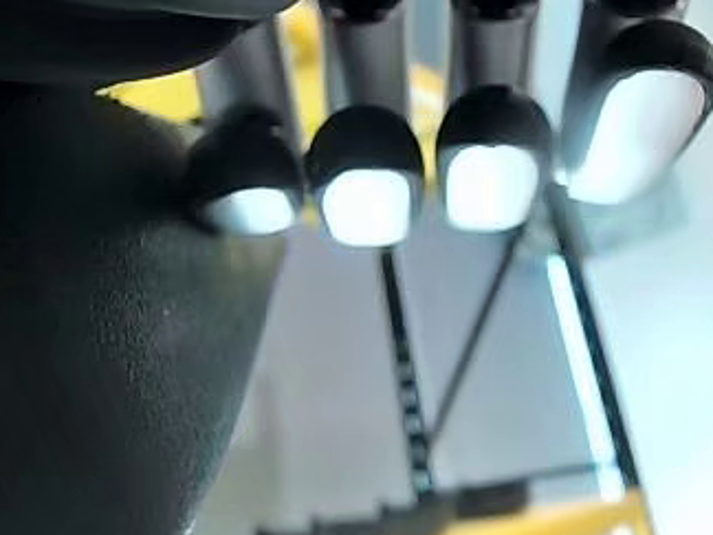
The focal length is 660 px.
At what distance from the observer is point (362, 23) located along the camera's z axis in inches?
4.34

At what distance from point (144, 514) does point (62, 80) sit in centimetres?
5.4

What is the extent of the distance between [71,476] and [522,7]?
96mm

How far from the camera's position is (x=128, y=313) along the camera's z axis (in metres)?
0.079

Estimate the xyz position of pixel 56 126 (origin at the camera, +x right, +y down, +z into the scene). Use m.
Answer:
(-0.034, -0.016, 0.077)

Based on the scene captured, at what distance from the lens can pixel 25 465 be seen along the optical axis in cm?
7.0

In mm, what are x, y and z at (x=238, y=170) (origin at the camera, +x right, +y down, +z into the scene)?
(-17, -14, 97)

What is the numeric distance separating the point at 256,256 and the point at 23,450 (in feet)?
0.151

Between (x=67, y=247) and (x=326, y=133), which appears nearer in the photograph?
(x=67, y=247)

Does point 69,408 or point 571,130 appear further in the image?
point 571,130

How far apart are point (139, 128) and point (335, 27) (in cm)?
4.1

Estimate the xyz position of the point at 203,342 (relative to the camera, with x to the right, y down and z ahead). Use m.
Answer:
(-0.021, 0.010, 0.092)

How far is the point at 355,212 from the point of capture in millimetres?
111

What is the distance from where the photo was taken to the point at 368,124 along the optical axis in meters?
0.108

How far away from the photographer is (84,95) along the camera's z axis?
8.0 centimetres

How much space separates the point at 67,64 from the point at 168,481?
0.176ft

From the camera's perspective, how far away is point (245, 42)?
106mm

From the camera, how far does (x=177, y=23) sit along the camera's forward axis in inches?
2.90

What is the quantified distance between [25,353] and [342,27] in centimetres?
7.1

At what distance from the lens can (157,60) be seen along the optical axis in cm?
7.9
